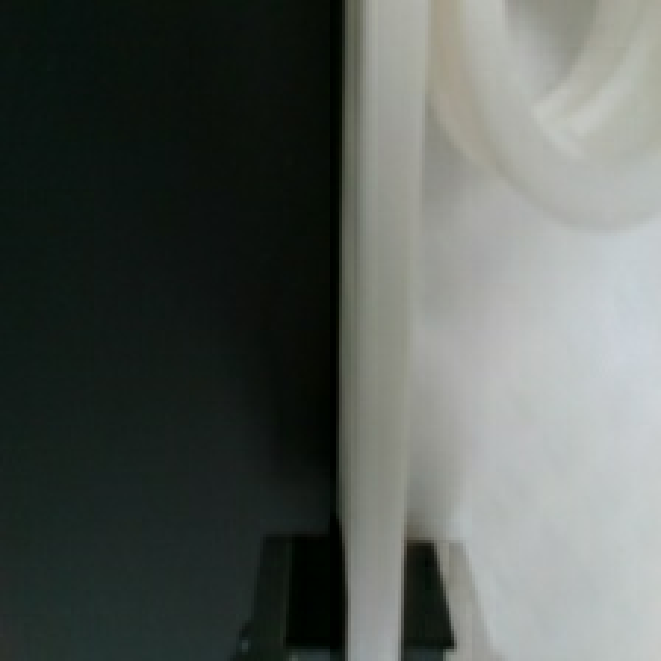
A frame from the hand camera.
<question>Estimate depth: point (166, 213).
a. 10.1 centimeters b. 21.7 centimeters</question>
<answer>a</answer>
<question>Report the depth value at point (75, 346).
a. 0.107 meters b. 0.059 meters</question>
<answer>a</answer>
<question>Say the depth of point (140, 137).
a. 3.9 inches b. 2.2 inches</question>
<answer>a</answer>
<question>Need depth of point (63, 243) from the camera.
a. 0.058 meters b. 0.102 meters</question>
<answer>b</answer>
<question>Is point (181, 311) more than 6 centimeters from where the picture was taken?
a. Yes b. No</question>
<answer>a</answer>
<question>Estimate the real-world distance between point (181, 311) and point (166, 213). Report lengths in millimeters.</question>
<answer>13 millimeters</answer>
